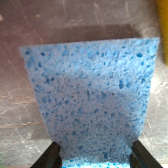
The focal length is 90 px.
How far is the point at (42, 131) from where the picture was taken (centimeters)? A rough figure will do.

Looks like 11 centimeters.

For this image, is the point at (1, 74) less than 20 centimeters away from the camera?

yes

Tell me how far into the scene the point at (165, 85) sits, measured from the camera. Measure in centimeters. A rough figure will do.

The camera is 7 centimeters from the point at (165, 85).

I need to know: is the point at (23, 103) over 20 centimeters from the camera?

no

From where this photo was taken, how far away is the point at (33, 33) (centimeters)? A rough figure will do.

7 centimeters or so.

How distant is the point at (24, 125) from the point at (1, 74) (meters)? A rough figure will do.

About 0.05 meters.

